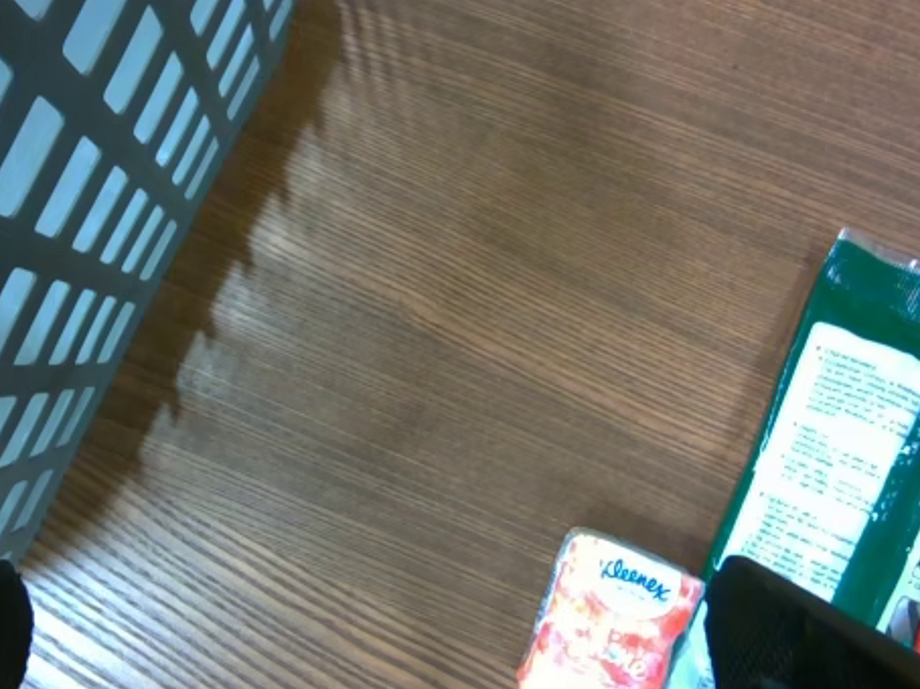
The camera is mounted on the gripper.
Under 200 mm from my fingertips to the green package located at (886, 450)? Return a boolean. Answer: False
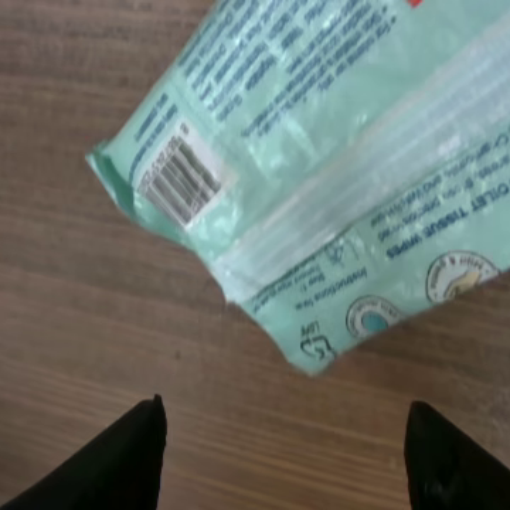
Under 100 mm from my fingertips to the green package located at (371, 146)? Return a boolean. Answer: True
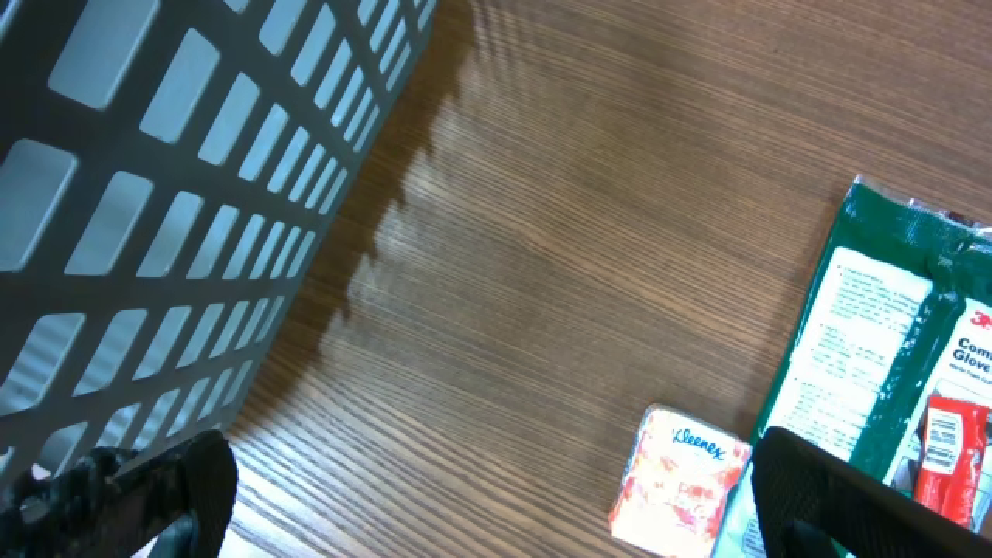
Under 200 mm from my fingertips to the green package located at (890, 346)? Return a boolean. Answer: False
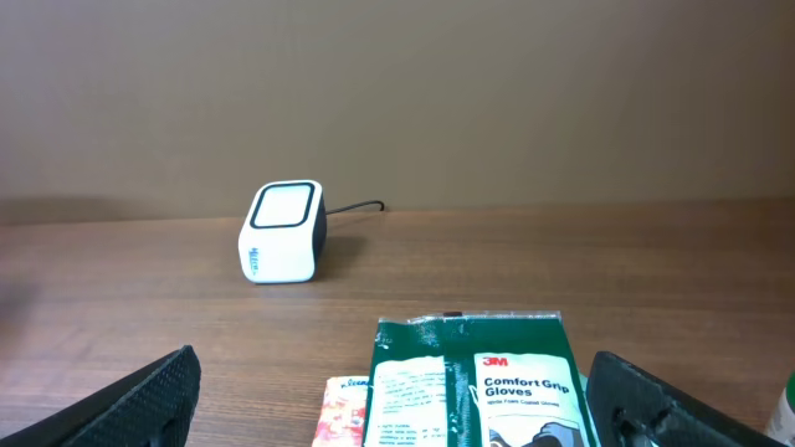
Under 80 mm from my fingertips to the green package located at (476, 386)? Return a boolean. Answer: False
